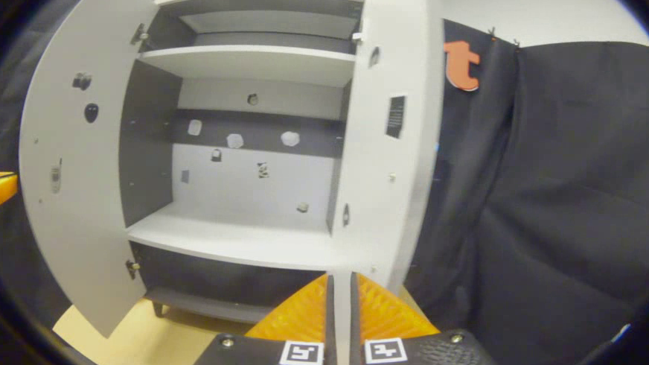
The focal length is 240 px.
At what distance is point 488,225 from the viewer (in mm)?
743

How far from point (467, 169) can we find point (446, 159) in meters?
0.093

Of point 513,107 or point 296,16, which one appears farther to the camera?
point 513,107

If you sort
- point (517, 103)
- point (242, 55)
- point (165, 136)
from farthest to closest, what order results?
1. point (517, 103)
2. point (165, 136)
3. point (242, 55)

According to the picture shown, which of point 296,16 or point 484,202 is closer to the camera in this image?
point 296,16

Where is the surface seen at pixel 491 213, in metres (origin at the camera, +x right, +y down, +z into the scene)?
(0.629, 0.137, 0.743)

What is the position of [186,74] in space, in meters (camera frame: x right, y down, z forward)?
(-0.344, -0.295, 0.463)

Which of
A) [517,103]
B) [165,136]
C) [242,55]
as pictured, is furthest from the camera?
[517,103]

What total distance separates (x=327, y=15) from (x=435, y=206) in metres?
0.742

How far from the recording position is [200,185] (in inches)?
22.34

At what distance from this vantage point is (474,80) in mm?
697

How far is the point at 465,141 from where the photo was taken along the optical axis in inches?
29.02

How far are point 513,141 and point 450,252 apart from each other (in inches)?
22.21

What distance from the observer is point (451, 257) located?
0.847 m

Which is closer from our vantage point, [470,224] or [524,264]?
[524,264]

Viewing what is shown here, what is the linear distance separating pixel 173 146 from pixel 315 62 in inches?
17.20

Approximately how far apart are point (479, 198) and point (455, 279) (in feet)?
1.385

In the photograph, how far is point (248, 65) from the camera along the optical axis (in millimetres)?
408

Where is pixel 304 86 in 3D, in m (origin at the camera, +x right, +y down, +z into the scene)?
(-0.051, -0.268, 0.545)

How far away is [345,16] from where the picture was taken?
0.386 meters

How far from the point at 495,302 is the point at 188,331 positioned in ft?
3.238

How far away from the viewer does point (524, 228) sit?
1.924 ft

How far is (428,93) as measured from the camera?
123 mm
